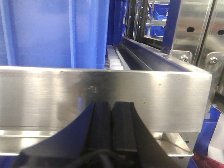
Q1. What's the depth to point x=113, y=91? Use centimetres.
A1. Approximately 17.6 cm.

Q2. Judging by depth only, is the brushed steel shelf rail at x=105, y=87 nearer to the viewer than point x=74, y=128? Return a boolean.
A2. false

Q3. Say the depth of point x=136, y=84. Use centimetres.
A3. 17.7 cm, roughly.

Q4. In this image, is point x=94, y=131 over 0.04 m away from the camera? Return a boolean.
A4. true

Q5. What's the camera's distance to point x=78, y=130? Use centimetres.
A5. I'd estimate 8.0 cm.

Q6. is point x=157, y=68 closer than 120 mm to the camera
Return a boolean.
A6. false

